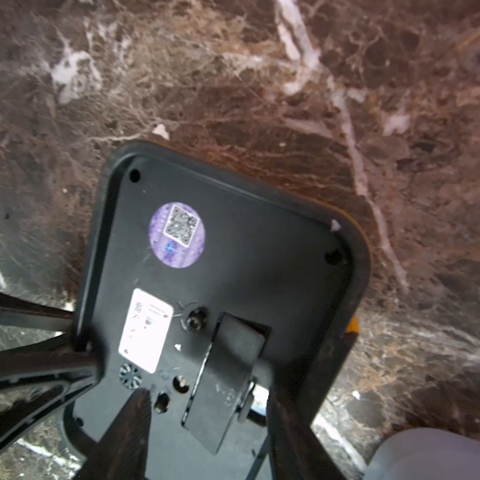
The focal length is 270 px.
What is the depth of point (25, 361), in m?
0.108
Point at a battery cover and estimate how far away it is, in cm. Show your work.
Position in the image: (225, 373)
Edge pixels: (198, 375), (247, 393)
Size in pixels = sqrt((247 - 198)^2 + (393 - 375)^2) = 52 px
Real size ≈ 2.0 cm
Distance = focal length * real size / size in pixels = 270 * 2.0 / 52 = 10.4 cm
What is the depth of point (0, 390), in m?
0.102
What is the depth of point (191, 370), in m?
0.111
